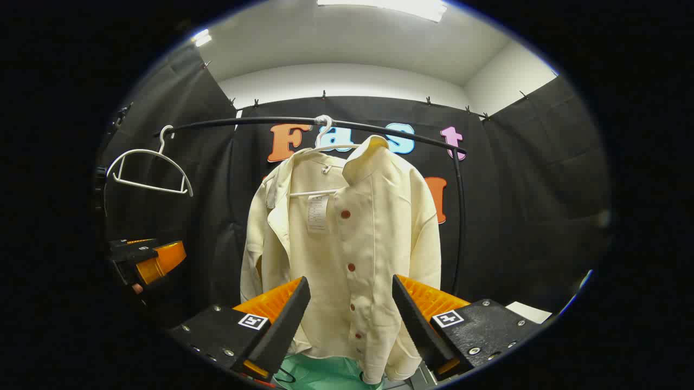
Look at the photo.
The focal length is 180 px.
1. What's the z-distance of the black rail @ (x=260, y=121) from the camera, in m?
Approximately 0.324 metres.
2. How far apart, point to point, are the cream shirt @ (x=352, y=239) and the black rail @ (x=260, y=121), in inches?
Straight line: 13.9 inches.
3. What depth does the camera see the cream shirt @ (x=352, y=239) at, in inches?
It's roughly 11.7 inches from the lens.
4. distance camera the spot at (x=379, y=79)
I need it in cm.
Somewhere near 153.8 centimetres.
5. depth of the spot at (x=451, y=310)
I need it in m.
Approximately 0.065 metres.
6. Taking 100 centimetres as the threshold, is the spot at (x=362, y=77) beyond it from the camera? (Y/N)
Y
